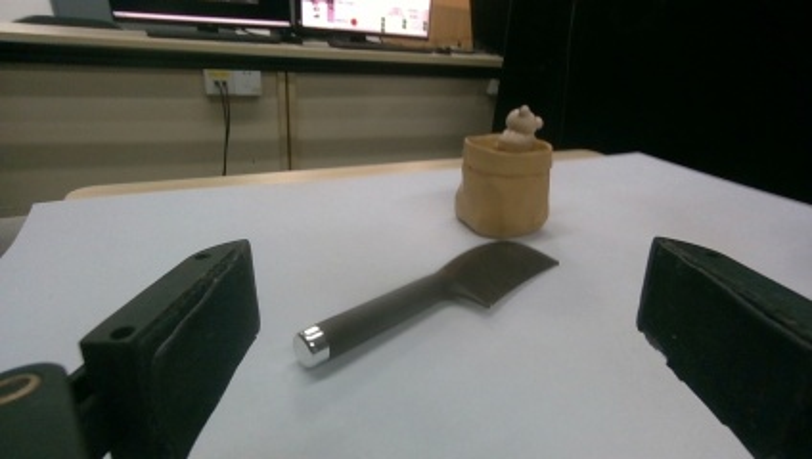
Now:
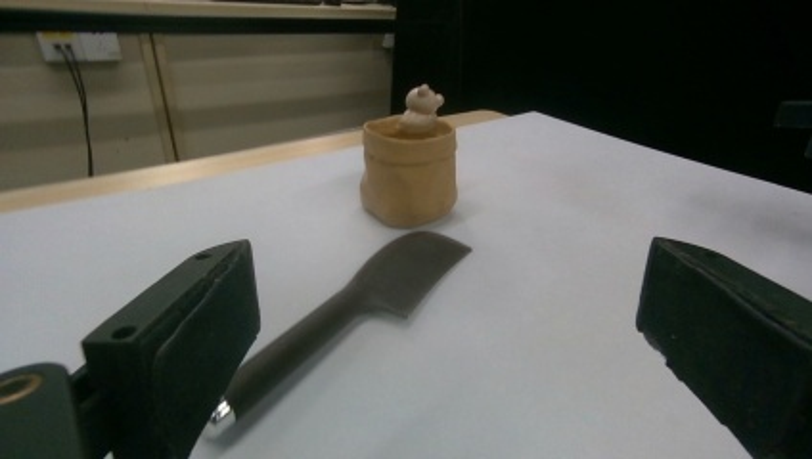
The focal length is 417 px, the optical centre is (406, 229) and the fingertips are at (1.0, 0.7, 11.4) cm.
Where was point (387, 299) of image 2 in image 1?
[472, 290]
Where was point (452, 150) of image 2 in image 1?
[548, 167]
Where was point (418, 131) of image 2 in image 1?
[516, 148]
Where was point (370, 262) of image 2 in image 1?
[458, 259]
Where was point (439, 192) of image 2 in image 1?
[531, 206]
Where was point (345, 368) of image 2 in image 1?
[426, 339]
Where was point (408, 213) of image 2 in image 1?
[499, 223]
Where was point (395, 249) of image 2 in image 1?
[483, 251]
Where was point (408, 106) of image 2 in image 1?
[508, 125]
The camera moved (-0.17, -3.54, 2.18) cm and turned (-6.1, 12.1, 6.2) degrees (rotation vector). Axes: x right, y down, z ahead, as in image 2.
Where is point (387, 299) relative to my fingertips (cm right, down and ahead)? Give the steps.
In image 1: (472, 290)
Lens distortion: small
With the camera's turn undone = (472, 290) rotated by (6.1, -12.1, -6.2) degrees = (387, 242)
Shift in y = 242 - 299 = -57 px
Pixels from centre = 242 - 229 = 13 px
Depth = (focal length · move down - pixels from centre · move ahead) / shift = (417 · (-3.54) - 13 · 2.18) / (-57) = (-1476.18 - 28.34) / (-57) = -1504.52 / (-57) = 26.4 cm
Right of the camera = (x - centre x) · depth / focal length = (387 - 406) · 26.4 / 417 = -1.2 cm
Down from the camera = (y - centre y) · depth / focal length = (299 - 229) · 26.4 / 417 = 4.4 cm
From the fingertips = (right, down, depth) - fingertips = (-1.2, 4.4, 26.4) - (1.0, 0.7, 11.4) = (-2.2, 3.7, 15.0) cm
Would closing now pinch that exact spot? no
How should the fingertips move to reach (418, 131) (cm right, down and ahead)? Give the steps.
In image 1: (516, 148)
Lens distortion: small
With the camera's turn undone = (516, 148) rotated by (6.1, -12.1, -6.2) degrees = (416, 97)
Shift in y = 97 - 131 = -34 px
Pixels from centre = 97 - 229 = -132 px
Depth = (focal length · move down - pixels from centre · move ahead) / shift = (417 · (-3.54) - (-132) · 2.18) / (-34) = (-1476.18 - (-287.76)) / (-34) = -1188.42 / (-34) = 35.0 cm
Right of the camera = (x - centre x) · depth / focal length = (418 - 406) · 35.0 / 417 = 1.0 cm
Down from the camera = (y - centre y) · depth / focal length = (131 - 229) · 35.0 / 417 = -8.2 cm
From the fingertips = (right, down, depth) - fingertips = (1.0, -8.2, 35.0) - (1.0, 0.7, 11.4) = (0.0, -8.9, 23.6) cm
Would closing now pinch that exact spot? no
